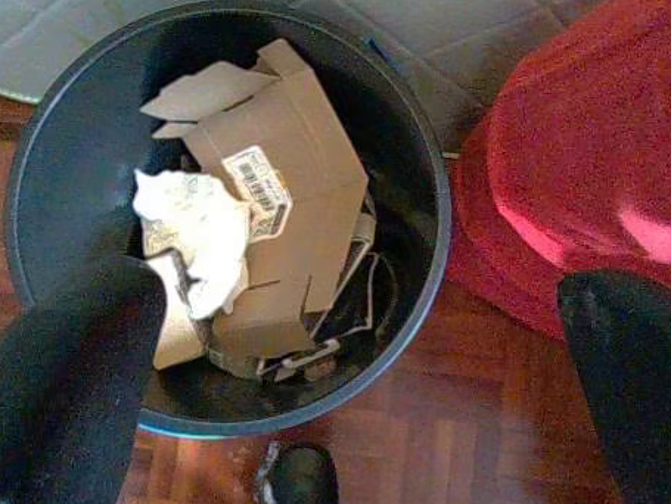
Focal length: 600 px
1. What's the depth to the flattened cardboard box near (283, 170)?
Its depth is about 20.6 in.
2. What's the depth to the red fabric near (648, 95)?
Its depth is about 9.4 in.
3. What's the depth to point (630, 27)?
Its depth is about 9.5 in.
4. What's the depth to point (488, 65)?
Its depth is about 19.1 in.
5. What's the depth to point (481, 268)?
Its depth is about 20.3 in.
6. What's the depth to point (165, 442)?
Its depth is about 25.7 in.
